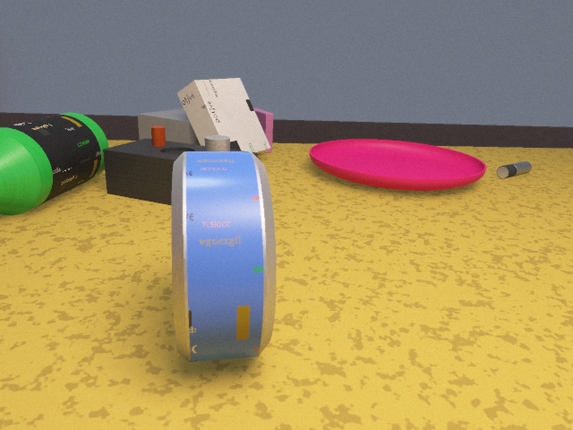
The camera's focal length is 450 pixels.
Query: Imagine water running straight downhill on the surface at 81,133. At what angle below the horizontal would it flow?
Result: 51°.
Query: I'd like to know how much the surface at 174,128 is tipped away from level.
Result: 90°.
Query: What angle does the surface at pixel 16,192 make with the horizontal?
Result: 74°.
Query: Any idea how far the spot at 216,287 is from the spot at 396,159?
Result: 43.7 centimetres.
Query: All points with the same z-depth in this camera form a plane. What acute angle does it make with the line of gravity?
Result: 20°.
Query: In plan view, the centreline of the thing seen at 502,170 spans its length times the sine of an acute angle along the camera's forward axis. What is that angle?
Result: 36°.
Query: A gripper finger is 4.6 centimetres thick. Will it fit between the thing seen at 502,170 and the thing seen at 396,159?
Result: No.
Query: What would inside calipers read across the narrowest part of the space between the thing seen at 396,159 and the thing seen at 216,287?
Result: 20.9 centimetres.
